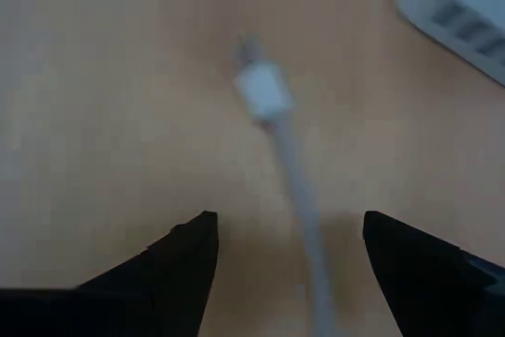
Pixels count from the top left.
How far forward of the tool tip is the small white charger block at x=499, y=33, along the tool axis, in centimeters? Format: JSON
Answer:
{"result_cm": 2.6}
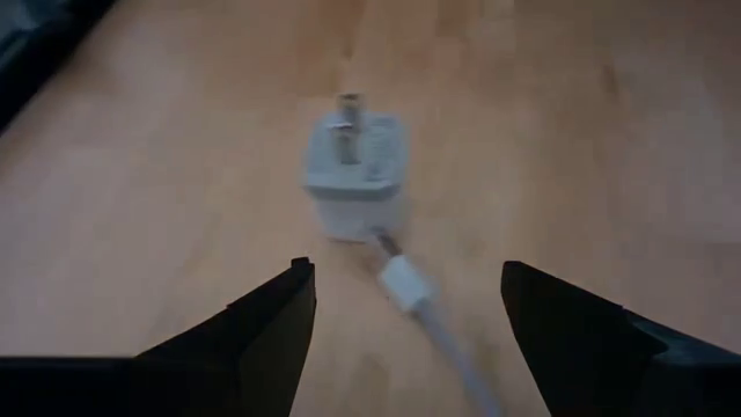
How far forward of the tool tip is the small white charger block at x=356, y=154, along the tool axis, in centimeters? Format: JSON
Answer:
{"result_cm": 1.7}
